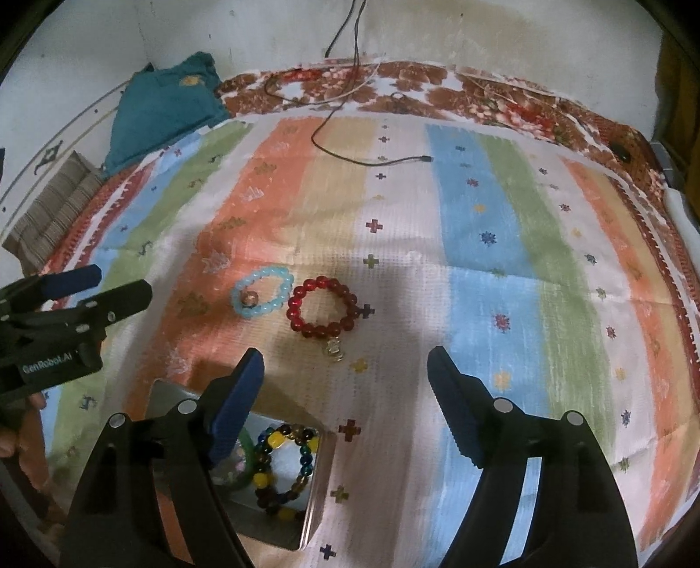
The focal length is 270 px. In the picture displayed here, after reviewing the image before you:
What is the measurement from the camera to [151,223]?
358mm

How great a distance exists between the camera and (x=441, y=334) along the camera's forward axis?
0.238 meters

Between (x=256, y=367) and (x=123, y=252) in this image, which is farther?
(x=123, y=252)

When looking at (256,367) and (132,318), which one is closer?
(256,367)

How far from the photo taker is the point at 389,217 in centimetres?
32.4

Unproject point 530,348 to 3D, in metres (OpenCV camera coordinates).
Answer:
(0.181, 0.064, 0.222)

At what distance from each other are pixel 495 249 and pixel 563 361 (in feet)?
0.505

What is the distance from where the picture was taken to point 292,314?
26.1cm

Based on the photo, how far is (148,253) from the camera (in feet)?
1.035

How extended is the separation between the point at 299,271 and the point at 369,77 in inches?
26.50

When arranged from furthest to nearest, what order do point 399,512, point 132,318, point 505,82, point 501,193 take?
point 505,82
point 501,193
point 132,318
point 399,512

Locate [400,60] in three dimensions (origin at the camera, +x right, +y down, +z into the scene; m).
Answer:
(0.158, -0.695, 0.614)

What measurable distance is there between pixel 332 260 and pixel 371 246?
45 millimetres

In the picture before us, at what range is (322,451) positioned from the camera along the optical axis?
18.7cm

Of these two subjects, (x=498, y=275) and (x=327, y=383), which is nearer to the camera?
(x=327, y=383)

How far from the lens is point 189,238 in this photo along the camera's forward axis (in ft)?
1.062

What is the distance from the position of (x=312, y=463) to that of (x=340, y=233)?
243mm

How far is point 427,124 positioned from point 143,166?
67.8 cm

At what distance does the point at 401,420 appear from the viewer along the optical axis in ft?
0.651

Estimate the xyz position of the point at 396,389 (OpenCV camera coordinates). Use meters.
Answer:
(0.039, 0.089, 0.215)

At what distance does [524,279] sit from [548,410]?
146 mm

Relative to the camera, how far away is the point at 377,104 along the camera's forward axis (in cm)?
54.8

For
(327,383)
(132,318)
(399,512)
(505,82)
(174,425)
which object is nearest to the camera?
(174,425)
